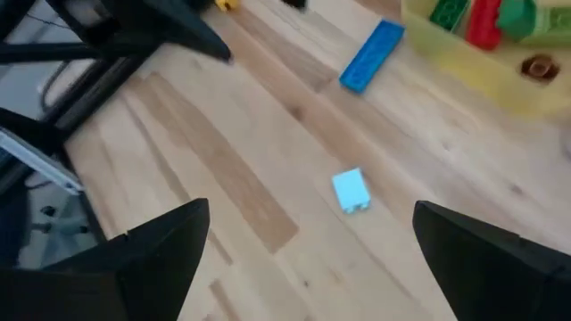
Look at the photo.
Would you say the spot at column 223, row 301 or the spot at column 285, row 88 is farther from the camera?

spot at column 285, row 88

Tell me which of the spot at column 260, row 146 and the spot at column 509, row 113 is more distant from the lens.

spot at column 260, row 146

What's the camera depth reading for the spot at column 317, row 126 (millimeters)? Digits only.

369

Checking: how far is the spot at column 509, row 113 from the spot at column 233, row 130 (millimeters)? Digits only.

327

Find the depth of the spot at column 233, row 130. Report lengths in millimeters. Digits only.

408

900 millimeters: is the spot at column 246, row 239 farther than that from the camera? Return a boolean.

false

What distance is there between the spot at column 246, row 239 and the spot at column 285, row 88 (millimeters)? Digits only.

206

